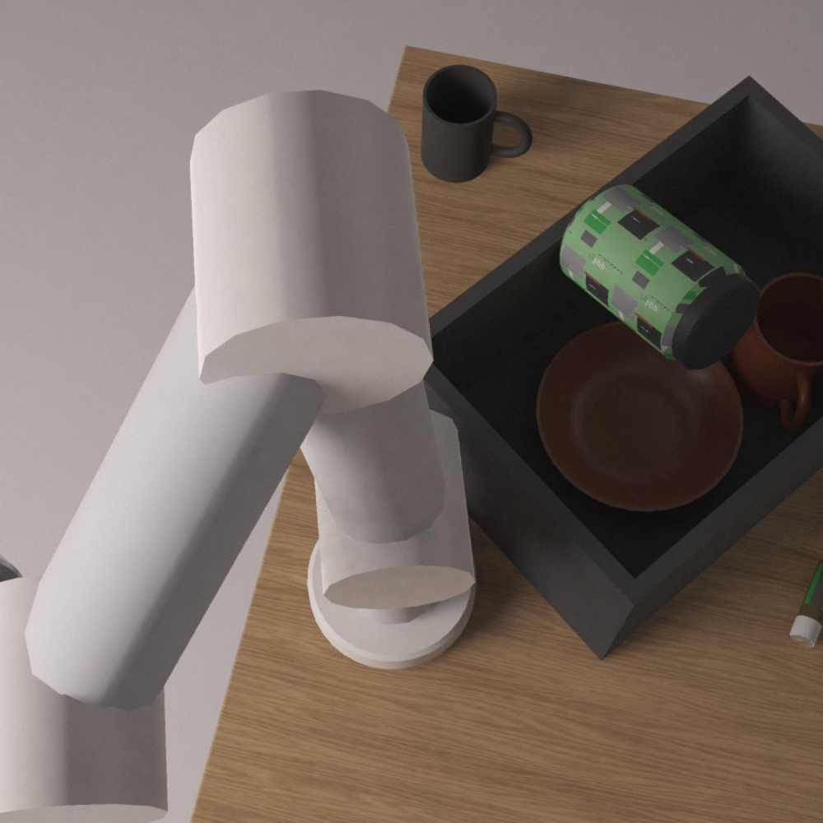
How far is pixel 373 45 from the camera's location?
90.68 inches

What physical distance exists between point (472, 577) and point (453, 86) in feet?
1.70

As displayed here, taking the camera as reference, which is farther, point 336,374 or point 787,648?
point 787,648

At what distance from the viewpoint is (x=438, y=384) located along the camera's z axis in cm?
105.6

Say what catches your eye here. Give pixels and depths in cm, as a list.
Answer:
- mug (790, 336): 125.7 cm

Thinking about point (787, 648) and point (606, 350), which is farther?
point (606, 350)

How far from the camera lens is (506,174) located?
4.349 ft

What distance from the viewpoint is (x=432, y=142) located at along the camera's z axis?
1278 millimetres

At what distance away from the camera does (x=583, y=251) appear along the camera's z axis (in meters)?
1.09

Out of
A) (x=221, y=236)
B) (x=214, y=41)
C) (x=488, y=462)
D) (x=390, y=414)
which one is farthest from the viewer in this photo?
(x=214, y=41)

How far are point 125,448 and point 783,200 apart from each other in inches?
29.09

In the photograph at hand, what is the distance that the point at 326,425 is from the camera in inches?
29.13

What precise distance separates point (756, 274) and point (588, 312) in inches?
6.24

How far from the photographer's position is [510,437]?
48.05 inches

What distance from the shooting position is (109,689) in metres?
0.68

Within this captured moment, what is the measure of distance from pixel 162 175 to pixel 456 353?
118.6 cm

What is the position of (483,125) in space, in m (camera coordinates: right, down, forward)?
(0.063, -0.250, 1.249)

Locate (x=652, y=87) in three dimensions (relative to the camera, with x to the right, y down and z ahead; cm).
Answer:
(38.3, -51.6, 227.8)
